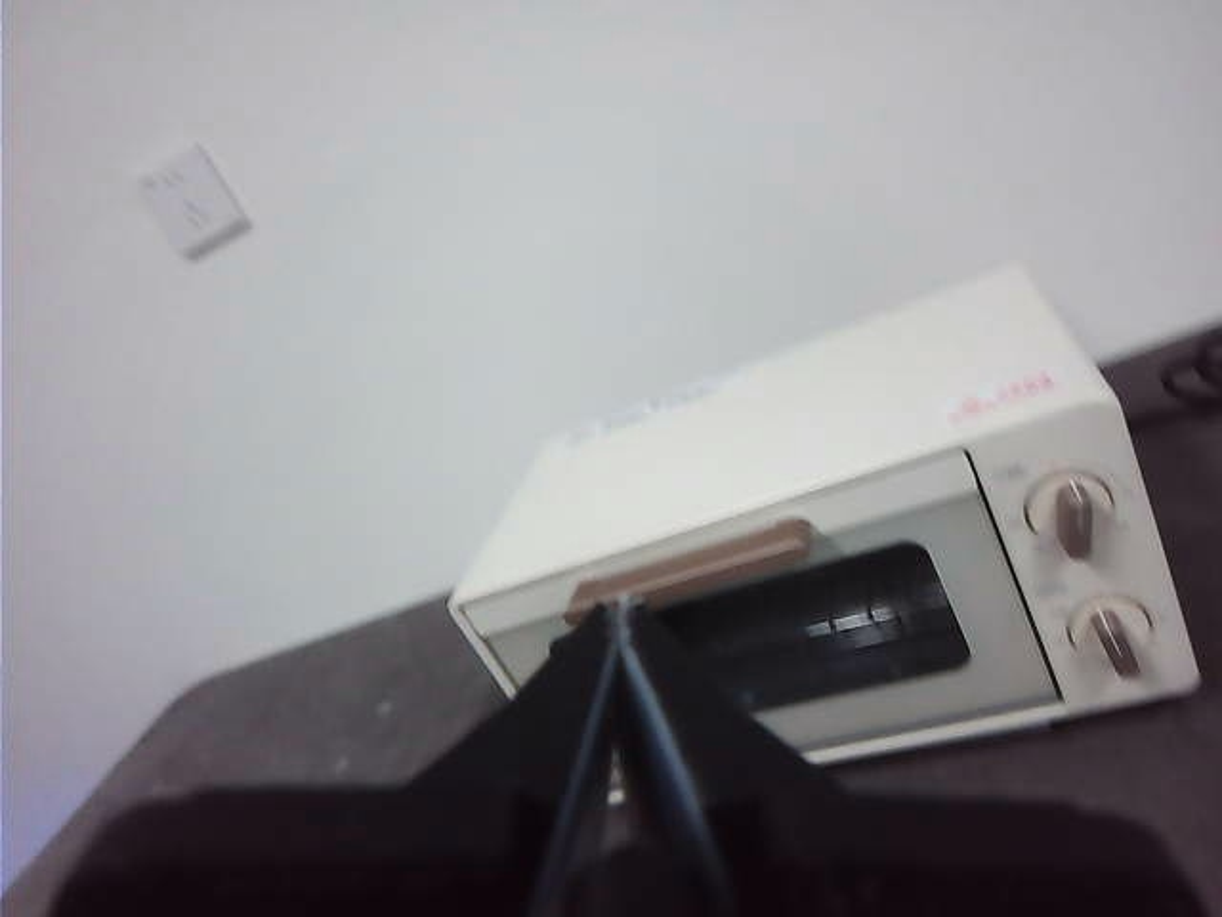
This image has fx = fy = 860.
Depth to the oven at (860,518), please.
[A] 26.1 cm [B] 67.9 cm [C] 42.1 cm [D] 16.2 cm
C
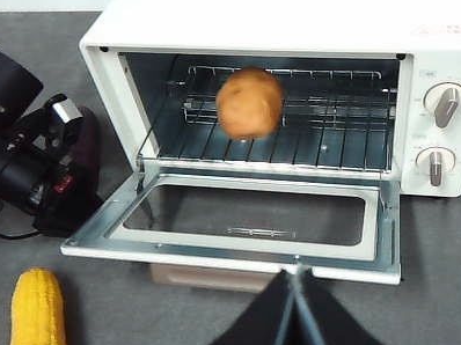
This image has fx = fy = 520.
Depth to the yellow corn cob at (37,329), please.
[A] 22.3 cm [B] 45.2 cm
B
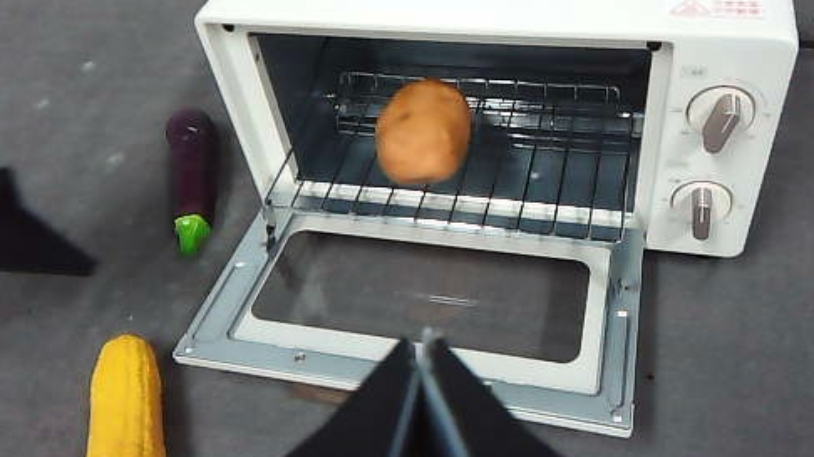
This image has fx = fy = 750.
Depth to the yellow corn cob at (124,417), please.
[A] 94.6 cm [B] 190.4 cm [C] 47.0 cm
C
